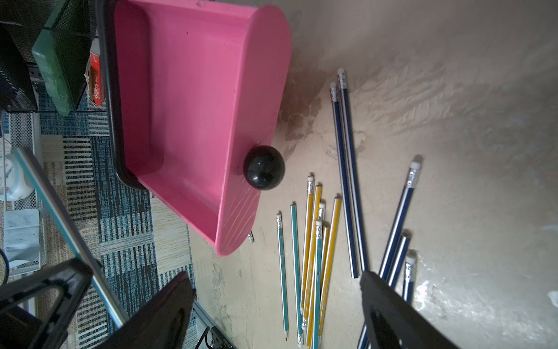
1. Find the depth of the black knob. Use cm. Leave out the unit.
13.6
2. Find the depth of the teal pencil at pixel (280, 220). Use cm. Leave out the unit.
29.6
3. How far should the hand move laterally to line up with the teal pencil at pixel (280, 220)? Use cm.
right: 0.4
4. Work out how far left or right the black knob is from the claw. Use cm.
left: 0.9
